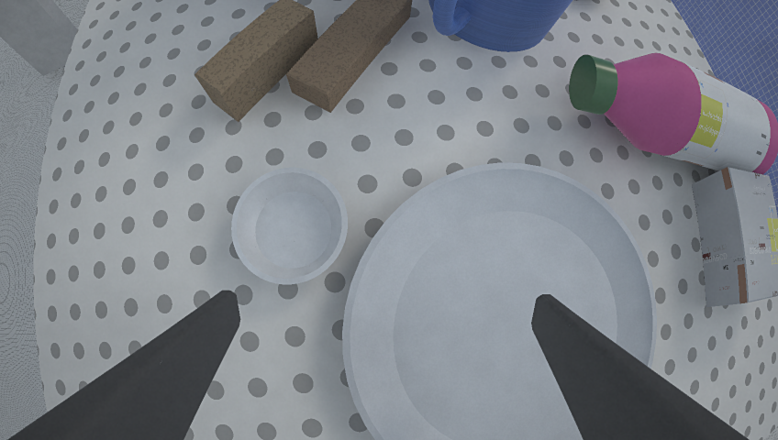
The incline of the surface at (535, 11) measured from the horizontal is 86 degrees.
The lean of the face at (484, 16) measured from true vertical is 5 degrees.
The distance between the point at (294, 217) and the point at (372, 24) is 0.109 m.
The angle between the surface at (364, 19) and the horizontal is 0 degrees.
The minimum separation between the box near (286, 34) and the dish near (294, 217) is 0.041 m.
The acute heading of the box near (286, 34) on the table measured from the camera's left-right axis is 53 degrees.
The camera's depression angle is 76 degrees.
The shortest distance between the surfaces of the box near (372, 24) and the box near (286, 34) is 0.008 m.
